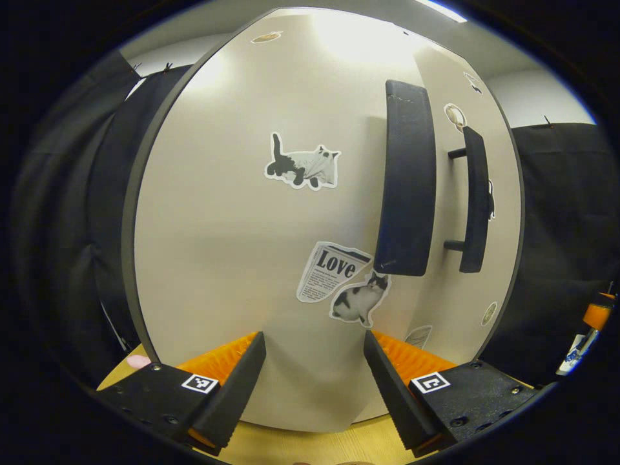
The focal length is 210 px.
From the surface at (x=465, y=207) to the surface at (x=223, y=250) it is 22.5 centimetres.
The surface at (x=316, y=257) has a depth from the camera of 14.8 centimetres.
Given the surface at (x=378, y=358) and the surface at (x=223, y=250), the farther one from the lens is the surface at (x=223, y=250).
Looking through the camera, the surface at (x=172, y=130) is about 12.2 centimetres away.
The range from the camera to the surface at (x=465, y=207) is 16.5 centimetres.
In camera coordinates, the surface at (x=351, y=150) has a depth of 14.5 centimetres.
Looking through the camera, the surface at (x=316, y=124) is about 13.9 centimetres away.
